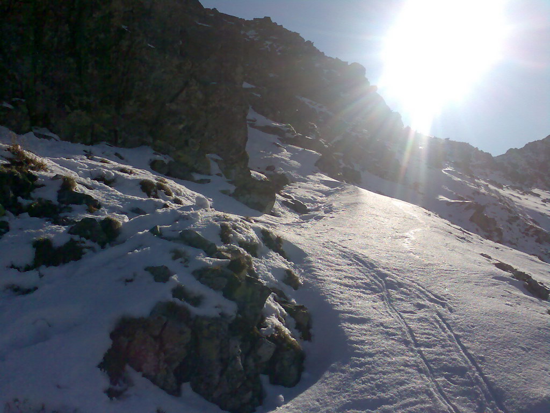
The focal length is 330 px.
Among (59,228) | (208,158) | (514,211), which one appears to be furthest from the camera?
(514,211)

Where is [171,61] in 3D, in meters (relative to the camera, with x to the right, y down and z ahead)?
(-6.92, -9.68, 22.11)

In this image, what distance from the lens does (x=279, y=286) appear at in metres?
11.2

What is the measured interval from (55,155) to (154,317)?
10.3 meters

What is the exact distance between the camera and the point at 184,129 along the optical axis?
22844mm

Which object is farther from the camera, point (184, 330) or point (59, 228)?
point (59, 228)

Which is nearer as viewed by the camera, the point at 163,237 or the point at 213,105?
the point at 163,237

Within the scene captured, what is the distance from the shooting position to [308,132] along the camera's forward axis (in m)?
54.2

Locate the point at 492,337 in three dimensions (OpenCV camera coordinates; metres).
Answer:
(6.87, 4.15, 10.49)

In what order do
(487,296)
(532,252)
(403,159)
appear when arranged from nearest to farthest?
(487,296), (532,252), (403,159)

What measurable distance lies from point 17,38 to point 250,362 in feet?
61.5

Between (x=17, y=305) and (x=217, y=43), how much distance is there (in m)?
31.8

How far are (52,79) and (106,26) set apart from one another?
4.57 meters

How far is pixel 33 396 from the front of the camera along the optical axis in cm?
572

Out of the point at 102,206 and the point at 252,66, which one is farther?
the point at 252,66

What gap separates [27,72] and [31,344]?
15.4 metres

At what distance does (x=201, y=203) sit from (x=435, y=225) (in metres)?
19.4

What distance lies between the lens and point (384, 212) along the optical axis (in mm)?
25625

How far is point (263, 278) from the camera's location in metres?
10.9

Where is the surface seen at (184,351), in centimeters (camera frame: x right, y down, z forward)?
(-200, 320, 732)

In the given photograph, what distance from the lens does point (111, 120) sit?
768 inches

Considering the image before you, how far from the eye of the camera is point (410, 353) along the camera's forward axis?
935cm

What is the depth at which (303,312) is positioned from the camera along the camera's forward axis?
10.3 metres
